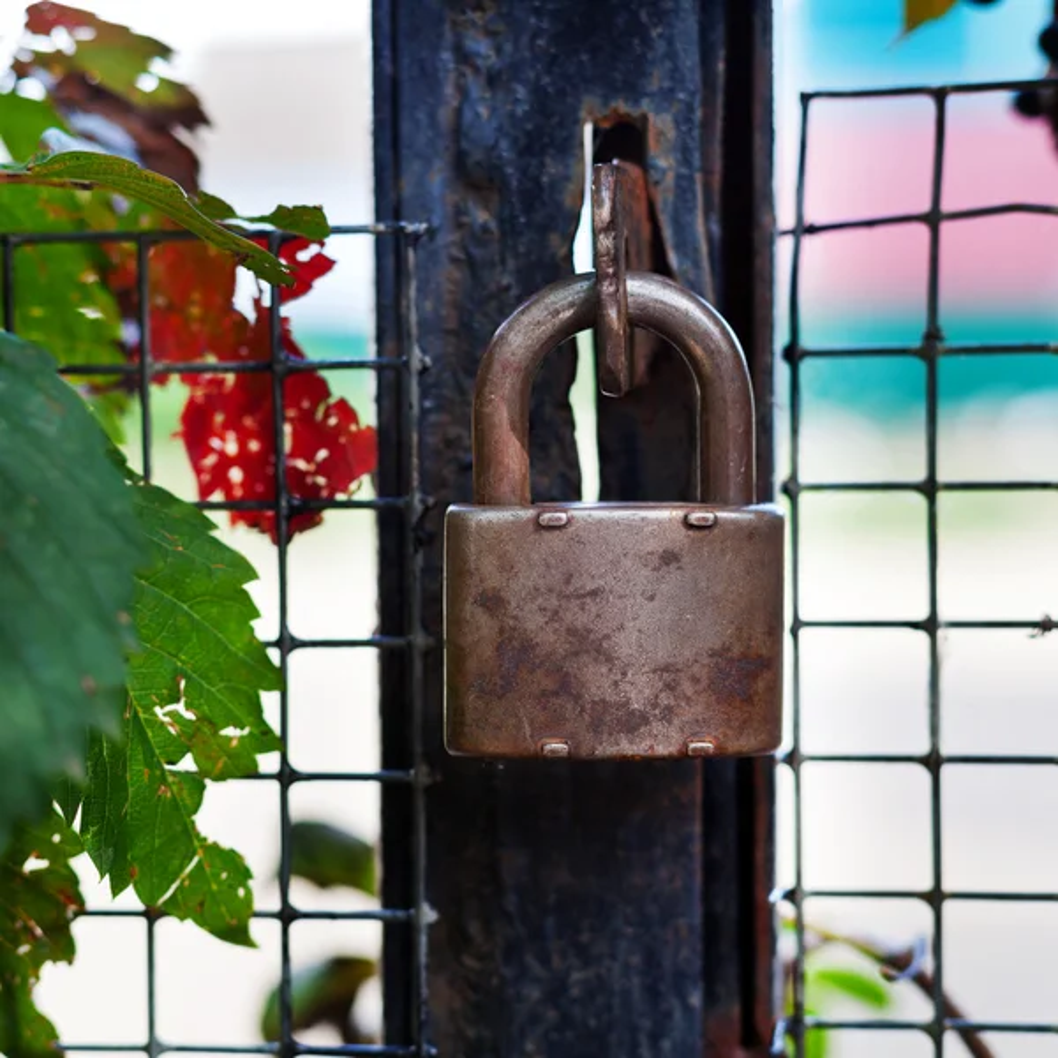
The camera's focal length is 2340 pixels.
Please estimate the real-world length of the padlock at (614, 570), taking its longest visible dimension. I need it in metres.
0.086

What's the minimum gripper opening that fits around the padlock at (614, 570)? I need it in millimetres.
59

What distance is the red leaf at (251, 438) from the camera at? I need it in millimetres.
496

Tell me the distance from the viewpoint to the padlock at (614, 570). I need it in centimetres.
41.4

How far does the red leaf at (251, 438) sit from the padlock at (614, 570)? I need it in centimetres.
11.4

